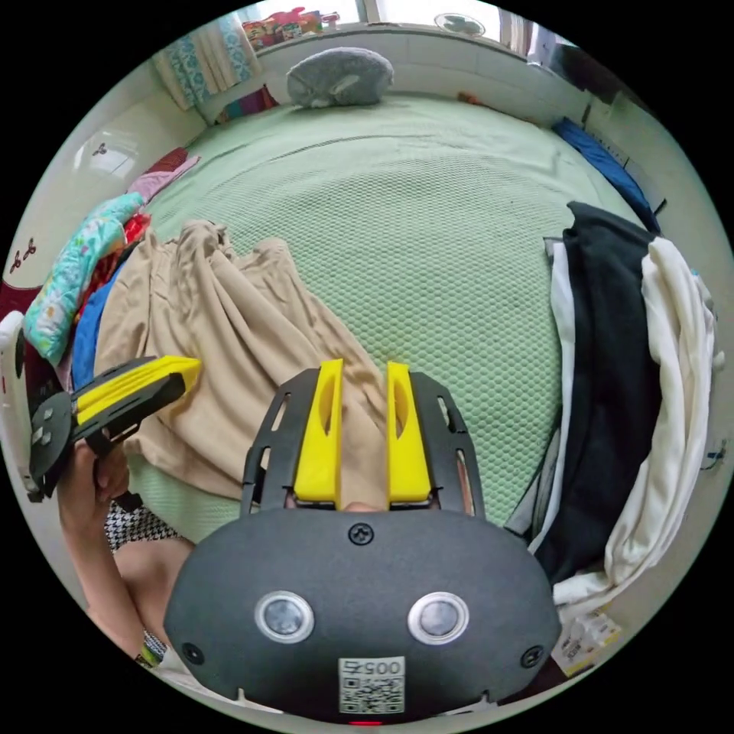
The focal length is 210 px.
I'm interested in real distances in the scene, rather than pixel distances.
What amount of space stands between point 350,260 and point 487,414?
0.194 m

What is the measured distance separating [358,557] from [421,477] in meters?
0.033

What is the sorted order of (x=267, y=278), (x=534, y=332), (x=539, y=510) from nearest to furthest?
(x=539, y=510) → (x=534, y=332) → (x=267, y=278)

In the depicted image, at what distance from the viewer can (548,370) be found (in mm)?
154

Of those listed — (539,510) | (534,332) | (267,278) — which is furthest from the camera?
(267,278)

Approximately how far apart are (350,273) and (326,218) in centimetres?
9.7

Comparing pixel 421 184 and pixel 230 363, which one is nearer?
pixel 230 363

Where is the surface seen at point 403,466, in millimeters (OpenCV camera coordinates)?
(11, 31, 67)

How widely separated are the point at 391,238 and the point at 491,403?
189 mm

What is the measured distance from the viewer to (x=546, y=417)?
14.7cm

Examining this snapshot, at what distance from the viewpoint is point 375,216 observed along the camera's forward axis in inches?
8.32

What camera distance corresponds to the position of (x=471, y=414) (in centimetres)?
15.6

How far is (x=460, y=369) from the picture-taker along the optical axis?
0.163 meters

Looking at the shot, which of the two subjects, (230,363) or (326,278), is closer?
(230,363)

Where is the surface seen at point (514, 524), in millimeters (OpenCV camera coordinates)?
(128, 135, 132)

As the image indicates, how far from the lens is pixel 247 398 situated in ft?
0.556

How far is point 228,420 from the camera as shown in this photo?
0.549 ft

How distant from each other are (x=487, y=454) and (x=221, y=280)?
0.989ft

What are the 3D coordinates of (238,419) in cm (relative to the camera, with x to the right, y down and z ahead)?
(-11.5, 4.2, 16.5)

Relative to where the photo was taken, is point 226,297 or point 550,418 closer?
point 550,418

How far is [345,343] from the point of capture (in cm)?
17.9

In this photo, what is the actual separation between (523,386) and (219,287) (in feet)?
1.005

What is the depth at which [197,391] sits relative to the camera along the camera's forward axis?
17.1cm
